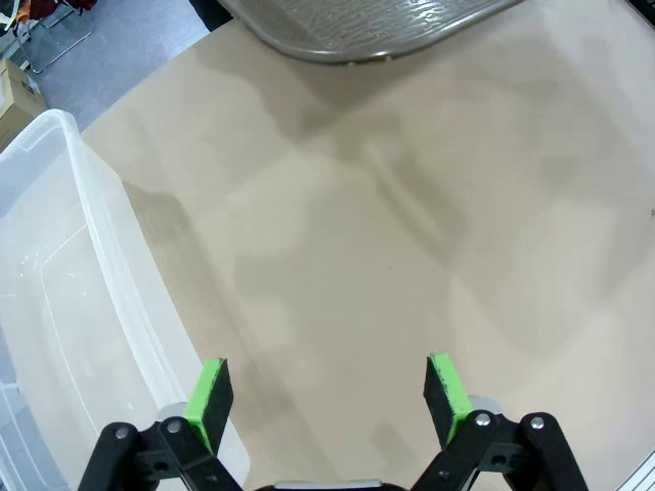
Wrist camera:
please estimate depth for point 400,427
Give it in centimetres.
Depth: 23.6 cm.
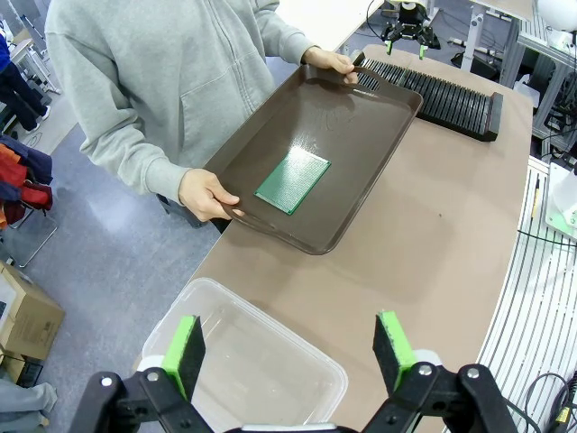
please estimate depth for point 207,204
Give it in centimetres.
Depth: 53.8 cm.
